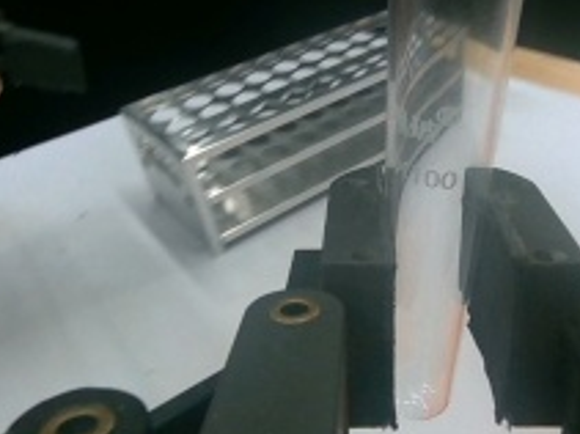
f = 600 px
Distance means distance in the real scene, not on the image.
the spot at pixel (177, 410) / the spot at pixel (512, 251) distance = 4.6 centimeters.
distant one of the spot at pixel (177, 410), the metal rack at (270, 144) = The metal rack at (270, 144).
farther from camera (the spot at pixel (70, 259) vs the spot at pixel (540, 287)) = The spot at pixel (70, 259).
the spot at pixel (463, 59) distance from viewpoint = 7.2 centimeters.
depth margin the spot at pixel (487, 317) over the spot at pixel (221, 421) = 2.9 centimeters.
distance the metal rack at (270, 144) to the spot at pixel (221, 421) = 34.3 centimeters.
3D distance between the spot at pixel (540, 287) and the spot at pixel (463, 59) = 3.1 centimeters.
